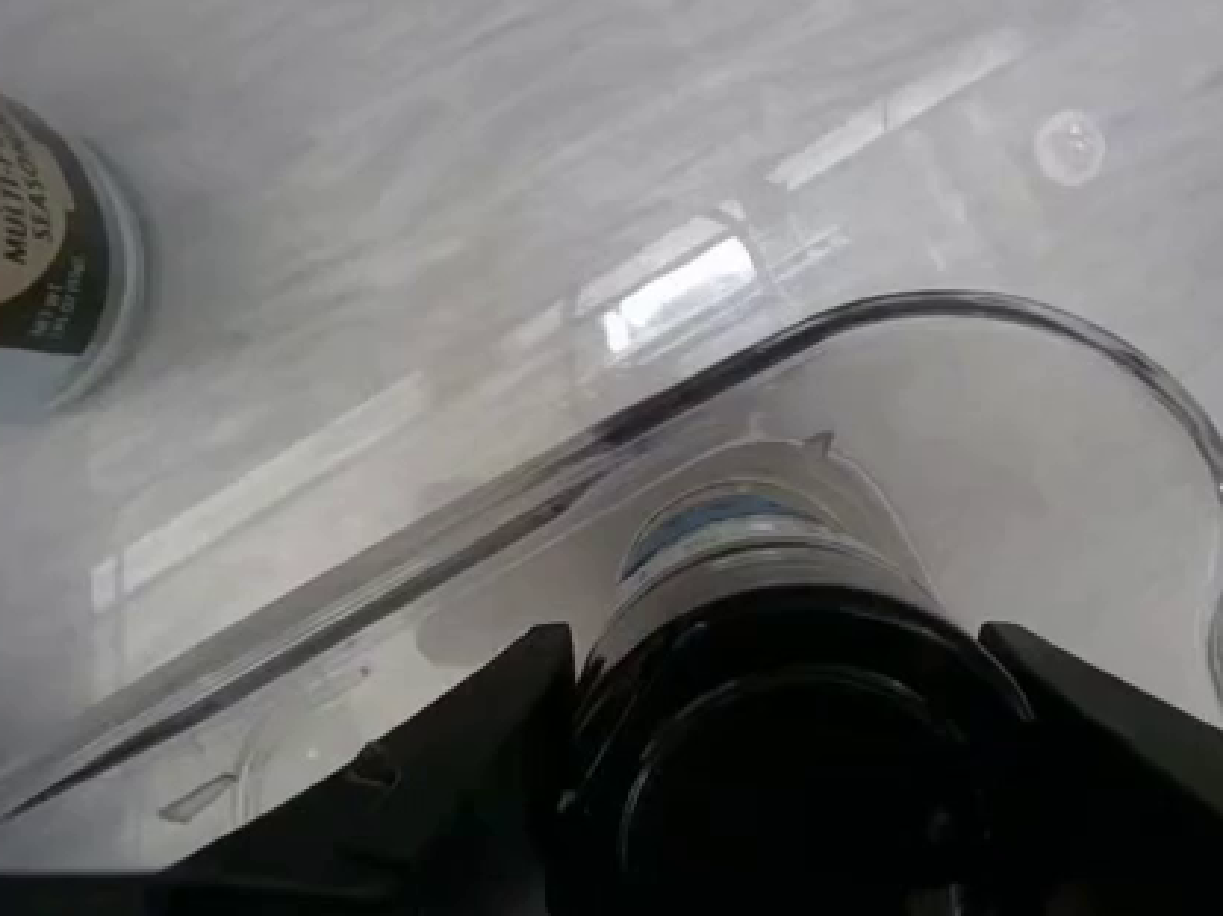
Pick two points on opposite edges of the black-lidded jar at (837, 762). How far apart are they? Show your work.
Actual span: about 3.9 cm
Edge pixels: (567, 762), (1038, 762)
Apparent span = 1038 - 567 = 471 px
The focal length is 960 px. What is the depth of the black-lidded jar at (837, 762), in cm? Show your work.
Distance from the camera = focal length * actual span / apparent span = 960 * 3.9 / 471 = 7.9 cm
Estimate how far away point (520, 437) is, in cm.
19.0
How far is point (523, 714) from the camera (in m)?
0.082
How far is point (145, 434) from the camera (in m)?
0.187
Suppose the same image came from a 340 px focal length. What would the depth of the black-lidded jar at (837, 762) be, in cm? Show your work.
Distance from the camera = focal length * actual span / apparent span = 340 * 3.9 / 471 = 2.8 cm
